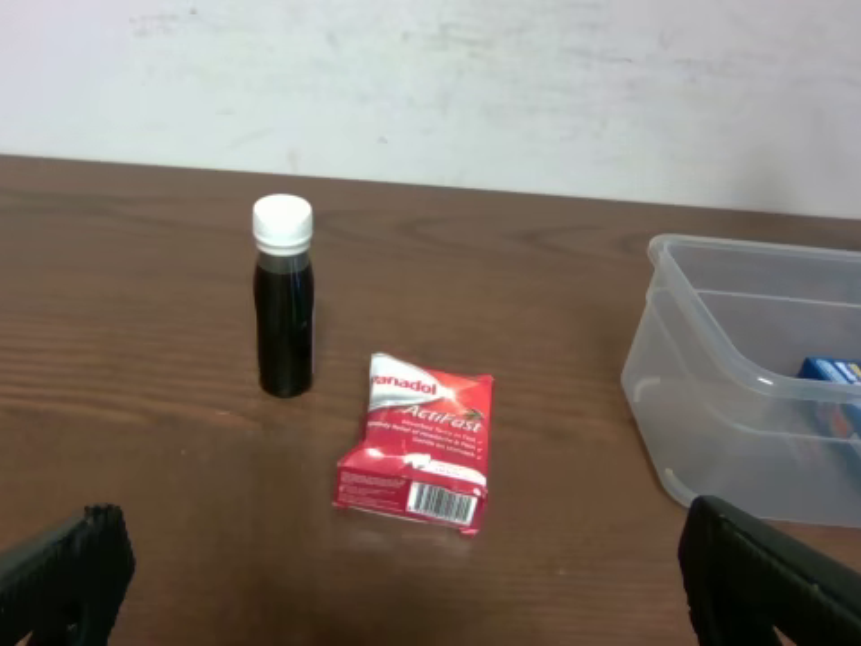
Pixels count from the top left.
**Question:** If the red Panadol packet near (x=413, y=472) were shoved straight toward the white cap near (x=282, y=212), which way would it slide in the camera's view, left or right?
**Answer:** Left

**Question:** On a centred gripper, which side is a bumper pad against the white cap near (x=282, y=212) least needed, left or right?
**Answer:** Right

**Question:** A person stands in front of the camera, facing it. Which of their hands, left or right, is nearer to the container near (x=756, y=305)?
**Answer:** Left

